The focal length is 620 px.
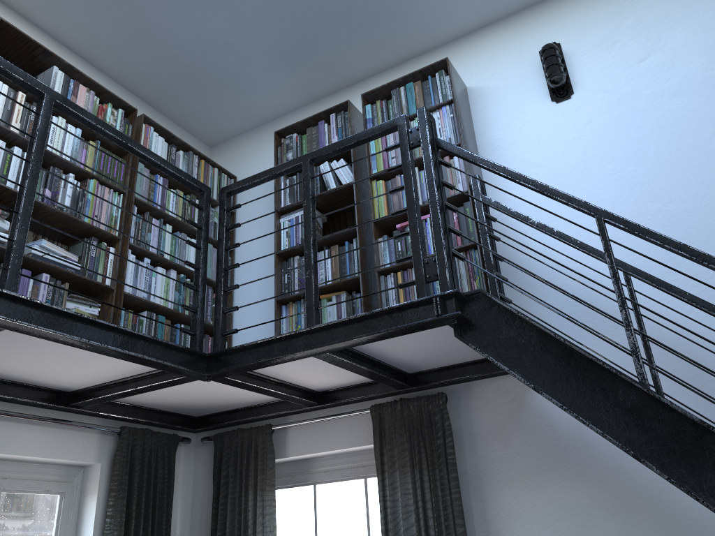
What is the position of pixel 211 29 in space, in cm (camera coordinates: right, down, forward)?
(-86, -126, 364)

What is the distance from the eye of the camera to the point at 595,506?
2.54 metres

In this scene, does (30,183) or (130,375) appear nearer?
(30,183)

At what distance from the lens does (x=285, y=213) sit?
12.2 ft

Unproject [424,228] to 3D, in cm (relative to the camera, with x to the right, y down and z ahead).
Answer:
(34, -7, 314)

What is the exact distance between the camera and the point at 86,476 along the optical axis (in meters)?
3.15

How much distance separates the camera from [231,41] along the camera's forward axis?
3.74m

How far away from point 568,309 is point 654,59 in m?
1.36

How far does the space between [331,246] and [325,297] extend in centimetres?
33

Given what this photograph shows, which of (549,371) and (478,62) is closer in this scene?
(549,371)

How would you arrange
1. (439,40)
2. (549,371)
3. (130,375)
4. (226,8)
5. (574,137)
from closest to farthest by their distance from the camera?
(549,371), (130,375), (574,137), (226,8), (439,40)

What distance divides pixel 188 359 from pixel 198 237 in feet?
1.92

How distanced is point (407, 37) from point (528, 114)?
0.94m

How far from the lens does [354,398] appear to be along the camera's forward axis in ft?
10.5

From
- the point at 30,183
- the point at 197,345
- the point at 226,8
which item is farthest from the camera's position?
the point at 226,8

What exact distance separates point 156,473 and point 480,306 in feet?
6.92

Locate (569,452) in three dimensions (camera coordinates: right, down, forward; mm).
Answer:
(911, 900, 2659)

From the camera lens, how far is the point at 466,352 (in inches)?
111

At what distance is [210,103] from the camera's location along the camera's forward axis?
167 inches

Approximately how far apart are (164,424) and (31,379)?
885 mm

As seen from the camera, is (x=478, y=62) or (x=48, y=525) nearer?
(x=48, y=525)

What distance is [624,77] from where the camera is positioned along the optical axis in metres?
3.17

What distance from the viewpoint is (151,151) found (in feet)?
8.88
